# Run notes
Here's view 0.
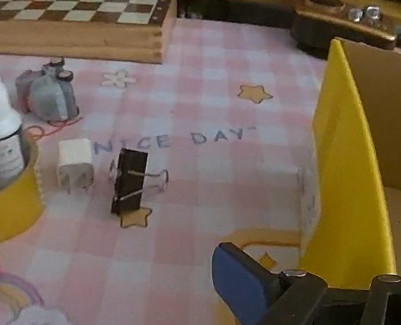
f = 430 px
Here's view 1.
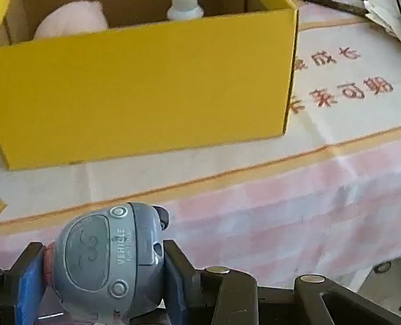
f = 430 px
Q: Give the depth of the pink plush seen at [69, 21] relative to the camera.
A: 0.387m
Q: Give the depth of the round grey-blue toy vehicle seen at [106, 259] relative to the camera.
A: 0.115m
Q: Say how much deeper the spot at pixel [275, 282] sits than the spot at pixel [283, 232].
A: 0.056m
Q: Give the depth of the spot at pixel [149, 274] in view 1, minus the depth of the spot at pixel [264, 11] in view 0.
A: -0.484m
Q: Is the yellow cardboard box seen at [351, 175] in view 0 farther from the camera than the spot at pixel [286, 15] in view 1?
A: No
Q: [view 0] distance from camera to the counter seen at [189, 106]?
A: 0.411m
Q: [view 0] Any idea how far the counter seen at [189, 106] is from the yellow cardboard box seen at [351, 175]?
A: 0.235m
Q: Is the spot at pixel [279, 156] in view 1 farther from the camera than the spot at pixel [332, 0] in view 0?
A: No
